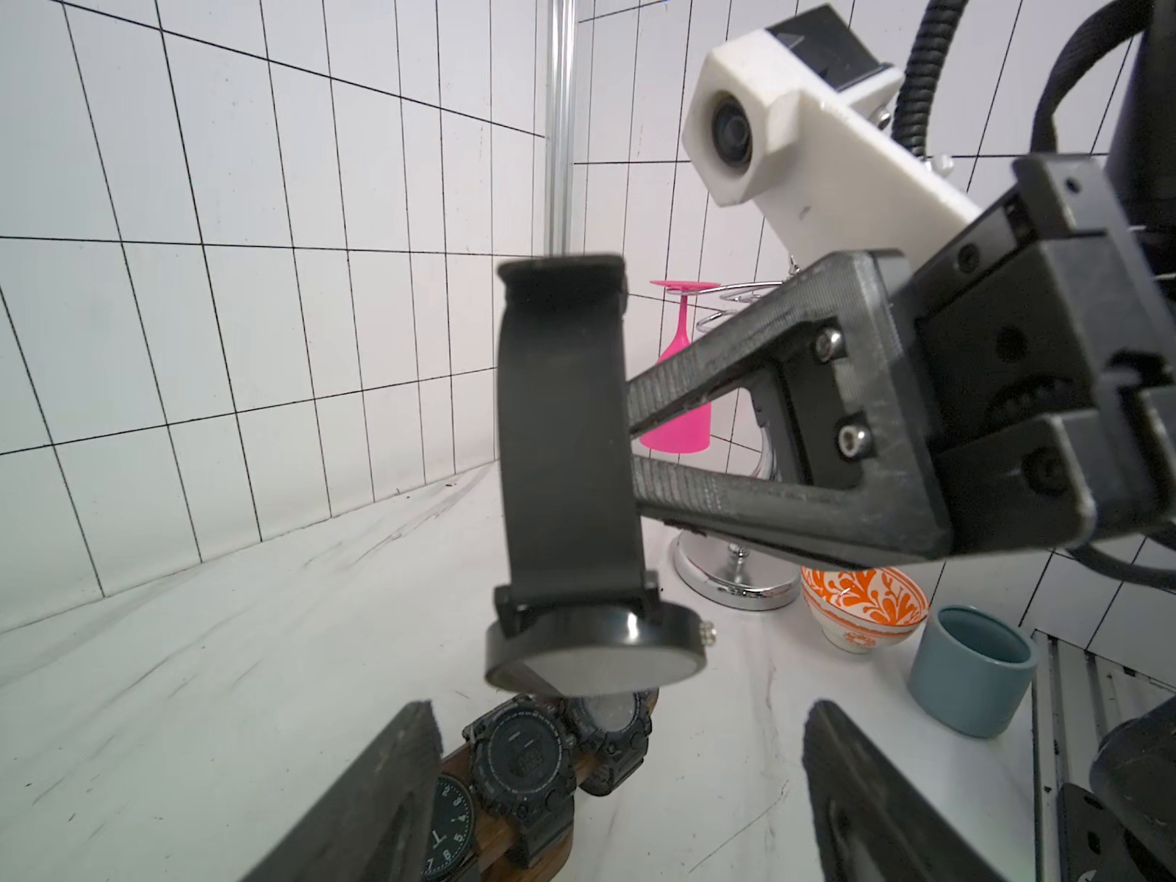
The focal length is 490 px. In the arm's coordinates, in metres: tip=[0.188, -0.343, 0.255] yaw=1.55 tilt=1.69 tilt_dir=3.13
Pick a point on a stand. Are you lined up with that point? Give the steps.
Stand: pixel (464, 760)
Going straight down, the gripper lands at: (604, 721)
Offset right in the image ≈ -0.055 m
Offset up in the image ≈ 0.108 m (as if seen from straight overhead; perspective puts the point's pixel below the landing spot)
Image right, in the arm's axes = (cos(yaw), sin(yaw)) = (cos(1.55), sin(1.55)) = (0.021, 1.000)
Image up, in the arm's axes = (-sin(yaw), cos(yaw)) = (-1.000, 0.021)
Move = offset right × image right + offset up × image up = -0.055 × (0.021, 1.000) + 0.108 × (-1.000, 0.021) = (-0.109, -0.053) m
Target = tip + move = (0.188, -0.343) + (-0.109, -0.053) = (0.079, -0.396) m
Length of the move = √((-0.109)² + (-0.053)²) = 0.121 m
Lined up (within 0.02 m)? 0.121 ≥ 0.02, so no
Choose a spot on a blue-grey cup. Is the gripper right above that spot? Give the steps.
Blue-grey cup: pixel (971, 669)
Going straight down, the gripper lands at: (604, 721)
Offset right in the image ≈ 0.300 m
Offset up in the image ≈ 0.228 m
Image right, in the arm's axes = (cos(yaw), sin(yaw)) = (cos(1.55), sin(1.55)) = (0.021, 1.000)
Image up, in the arm's axes = (-sin(yaw), cos(yaw)) = (-1.000, 0.021)
Move = offset right × image right + offset up × image up = 0.300 × (0.021, 1.000) + 0.228 × (-1.000, 0.021) = (-0.222, 0.305) m
Target = tip + move = (0.188, -0.343) + (-0.222, 0.305) = (-0.034, -0.038) m
Length of the move = √((-0.222)² + 0.305²) = 0.377 m
Lined up (within 0.02 m)? 0.377 ≥ 0.02, so no
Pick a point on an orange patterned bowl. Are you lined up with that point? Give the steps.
Orange patterned bowl: pixel (861, 606)
Going straight down, the gripper lands at: (604, 721)
Offset right in the image ≈ 0.252 m
Offset up in the image ≈ 0.301 m
Image right, in the arm's axes = (cos(yaw), sin(yaw)) = (cos(1.55), sin(1.55)) = (0.021, 1.000)
Image up, in the arm's axes = (-sin(yaw), cos(yaw)) = (-1.000, 0.021)
Move = offset right × image right + offset up × image up = 0.252 × (0.021, 1.000) + 0.301 × (-1.000, 0.021) = (-0.296, 0.258) m
Target = tip + move = (0.188, -0.343) + (-0.296, 0.258) = (-0.108, -0.085) m
Length of the move = √((-0.296)² + 0.258²) = 0.393 m
Lined up (within 0.02 m)? 0.393 ≥ 0.02, so no
